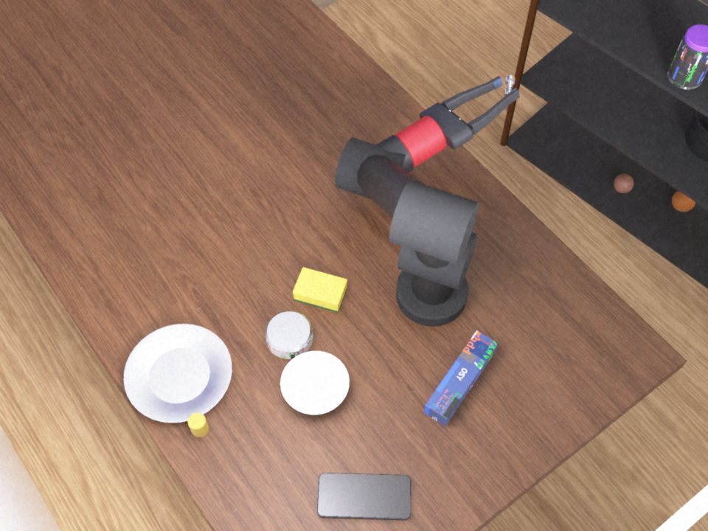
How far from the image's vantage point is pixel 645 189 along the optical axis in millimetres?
2629

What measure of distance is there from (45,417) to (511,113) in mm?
1538

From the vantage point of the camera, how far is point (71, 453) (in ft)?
7.31

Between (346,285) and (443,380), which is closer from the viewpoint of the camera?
(443,380)

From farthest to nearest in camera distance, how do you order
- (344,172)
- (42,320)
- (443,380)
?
(42,320)
(344,172)
(443,380)

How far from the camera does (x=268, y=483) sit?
148.8cm

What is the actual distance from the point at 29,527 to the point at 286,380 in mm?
603

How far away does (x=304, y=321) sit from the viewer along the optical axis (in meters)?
1.61

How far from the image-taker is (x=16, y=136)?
1.88 meters

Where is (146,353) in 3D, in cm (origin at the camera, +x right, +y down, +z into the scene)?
(-37.3, 15.8, 160.0)

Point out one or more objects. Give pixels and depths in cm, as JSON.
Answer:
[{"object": "plate", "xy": [177, 372], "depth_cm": 158.9}, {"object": "can", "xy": [288, 334], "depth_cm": 159.3}]

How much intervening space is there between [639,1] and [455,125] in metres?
0.88

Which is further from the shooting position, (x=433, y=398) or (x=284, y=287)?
(x=284, y=287)

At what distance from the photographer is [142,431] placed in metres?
2.26

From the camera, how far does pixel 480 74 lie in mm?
2886

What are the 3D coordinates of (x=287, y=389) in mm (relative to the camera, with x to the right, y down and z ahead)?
(-115, 216, 1556)

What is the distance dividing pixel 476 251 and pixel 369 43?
4.702 feet

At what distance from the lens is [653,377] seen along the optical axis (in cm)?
158.5
